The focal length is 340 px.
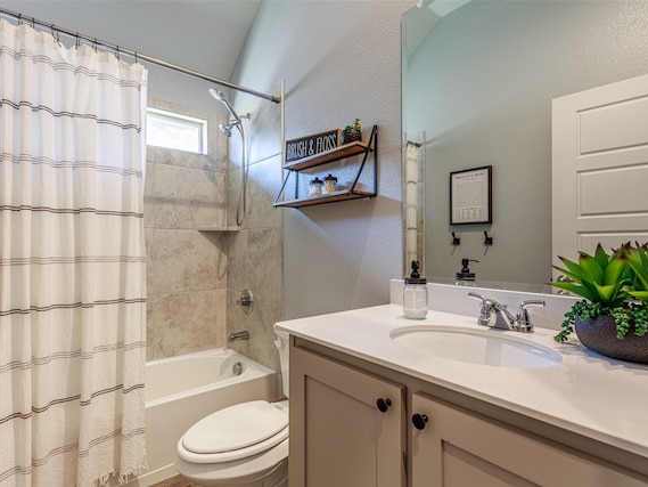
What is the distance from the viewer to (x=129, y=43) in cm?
214

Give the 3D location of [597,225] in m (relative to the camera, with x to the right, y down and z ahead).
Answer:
(0.77, -0.05, 0.95)

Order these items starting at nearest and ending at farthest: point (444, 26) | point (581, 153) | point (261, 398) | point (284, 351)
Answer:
point (581, 153), point (444, 26), point (284, 351), point (261, 398)

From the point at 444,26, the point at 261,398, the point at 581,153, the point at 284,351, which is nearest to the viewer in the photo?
the point at 581,153

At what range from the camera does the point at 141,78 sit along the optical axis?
5.45ft

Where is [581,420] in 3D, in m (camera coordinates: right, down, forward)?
(0.36, 0.25, 0.47)

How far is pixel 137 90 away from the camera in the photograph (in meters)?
1.63

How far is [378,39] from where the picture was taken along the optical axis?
1.48 m

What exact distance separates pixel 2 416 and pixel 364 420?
1428mm

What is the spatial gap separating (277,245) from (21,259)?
1.17 meters

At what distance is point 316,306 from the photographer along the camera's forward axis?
1793 mm

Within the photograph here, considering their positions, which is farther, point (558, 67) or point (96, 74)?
point (96, 74)

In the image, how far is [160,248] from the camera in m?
2.36

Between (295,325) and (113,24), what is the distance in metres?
2.21

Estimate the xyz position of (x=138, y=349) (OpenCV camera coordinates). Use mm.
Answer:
(-869, 496, 1574)

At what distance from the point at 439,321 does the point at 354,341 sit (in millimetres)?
372

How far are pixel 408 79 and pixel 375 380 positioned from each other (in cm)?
118

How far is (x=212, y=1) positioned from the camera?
7.11 feet

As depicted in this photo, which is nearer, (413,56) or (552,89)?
(552,89)

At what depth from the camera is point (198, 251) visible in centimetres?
252

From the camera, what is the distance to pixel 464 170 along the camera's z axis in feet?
4.13

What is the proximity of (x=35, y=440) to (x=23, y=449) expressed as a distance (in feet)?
0.16

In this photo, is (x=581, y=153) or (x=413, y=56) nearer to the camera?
(x=581, y=153)
